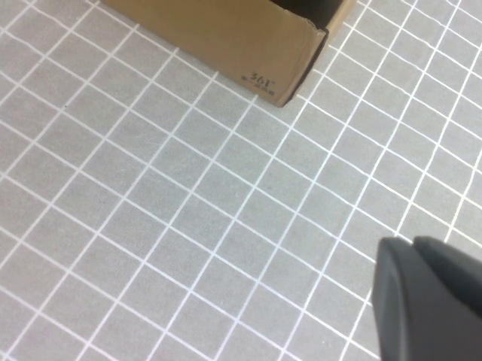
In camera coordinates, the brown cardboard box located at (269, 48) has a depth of 403 mm.
